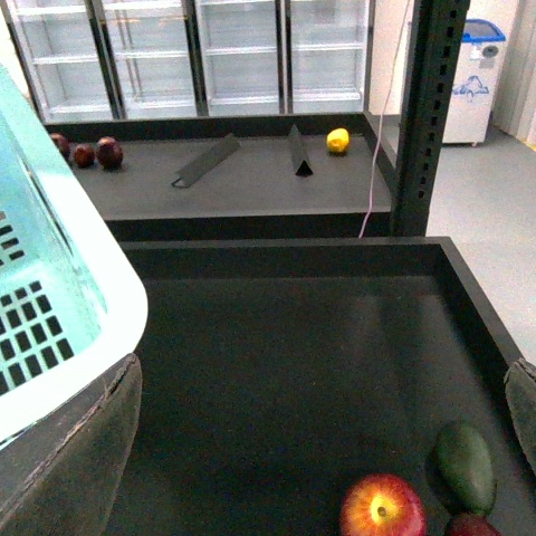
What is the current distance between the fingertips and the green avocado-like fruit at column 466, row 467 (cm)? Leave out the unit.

43.5

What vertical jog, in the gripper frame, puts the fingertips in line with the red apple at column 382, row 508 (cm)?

31.6 down

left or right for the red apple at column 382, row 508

right

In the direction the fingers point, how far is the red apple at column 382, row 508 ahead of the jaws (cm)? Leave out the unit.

16.5

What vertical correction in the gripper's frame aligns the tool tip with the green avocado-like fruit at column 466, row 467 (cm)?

33.2 down

